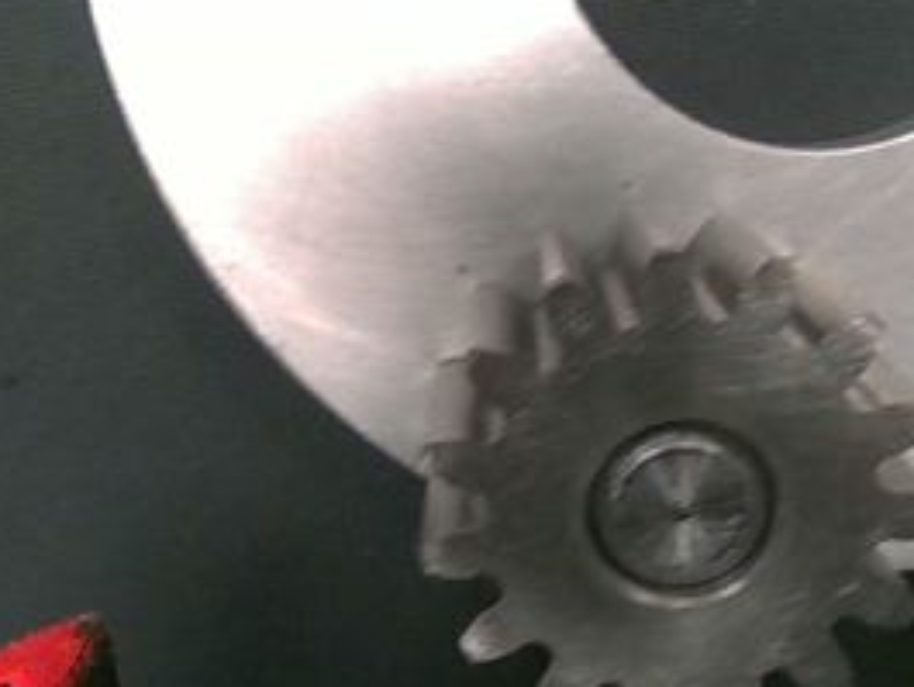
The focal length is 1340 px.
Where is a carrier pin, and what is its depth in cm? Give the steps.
Location: (684, 502)
Edge pixels: (588, 510), (770, 510)
Size in the image = 770 - 588 = 182 px
Physical size ≈ 1.4 cm
Distance = focal length · physical size / size in the image = 1340 · 1.4 / 182 = 10.3 cm
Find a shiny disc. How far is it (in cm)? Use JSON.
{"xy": [381, 129], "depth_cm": 12.6}
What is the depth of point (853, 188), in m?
0.128
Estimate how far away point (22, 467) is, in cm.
13.9
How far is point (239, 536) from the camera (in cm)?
14.1
